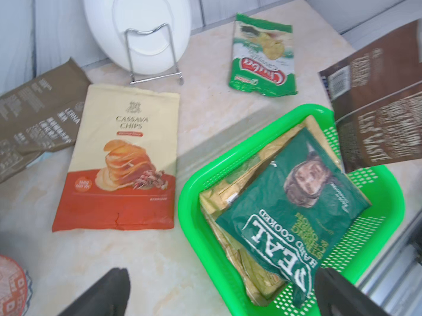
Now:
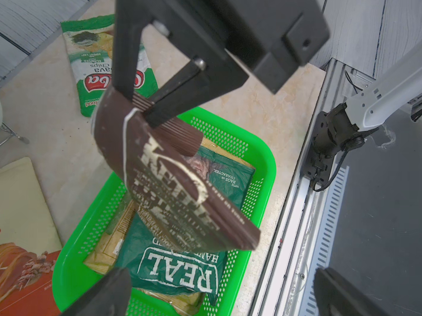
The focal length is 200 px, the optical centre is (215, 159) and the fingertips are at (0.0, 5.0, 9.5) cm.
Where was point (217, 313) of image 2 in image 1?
out of view
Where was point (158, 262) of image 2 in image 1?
[261, 232]
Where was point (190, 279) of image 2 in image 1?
[288, 265]
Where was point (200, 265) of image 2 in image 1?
[298, 259]
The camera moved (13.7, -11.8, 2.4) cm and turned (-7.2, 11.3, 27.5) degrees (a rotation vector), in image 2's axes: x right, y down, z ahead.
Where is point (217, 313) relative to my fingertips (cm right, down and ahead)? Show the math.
Match in image 1: out of view, so can't triangulate
Depth ≈ 30.2 cm
Right of the camera ≈ 0.3 cm
Down from the camera ≈ 21.8 cm
Offset = (right, down, depth) - fingertips = (0.3, 21.8, 30.2) - (0.0, 5.0, 9.5) = (0.3, 16.8, 20.7) cm
Between the fingers? no
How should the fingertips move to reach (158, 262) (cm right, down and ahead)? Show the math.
Match in image 1: (261, 232)
Lens distortion: small
With the camera's turn undone = (261, 232) rotated by (7.2, -11.3, -27.5) degrees = (242, 185)
Parallax in x = 242 - 158 = 84 px
Pixels from centre = 242 - 215 = 27 px
Depth = (focal length * move right - pixels from centre * move ahead) / parallax = (200 * 13.7 - 27 * 2.4) / 84 = (2740 - 64.8) / 84 = 2675.2 / 84 = 31.8 cm
Right of the camera ≈ -9.1 cm
Down from the camera ≈ 15.3 cm
Offset = (right, down, depth) - fingertips = (-9.1, 15.3, 31.8) - (0.0, 5.0, 9.5) = (-9.1, 10.3, 22.3) cm
Between the fingers? no
